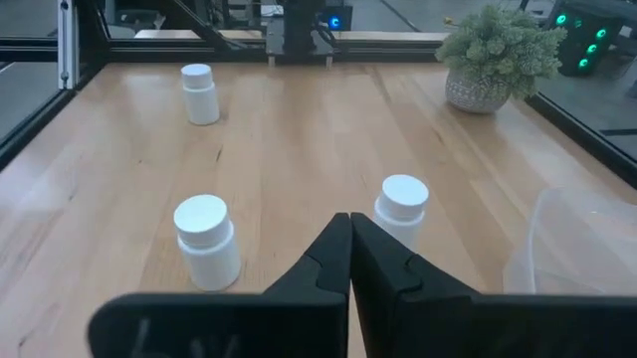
**Question:** In the camera's frame, with x forward, y left, z up, what is the (x, y, z) position of the bushy green potted plant in millimetres?
**Answer:** (404, -230, 160)

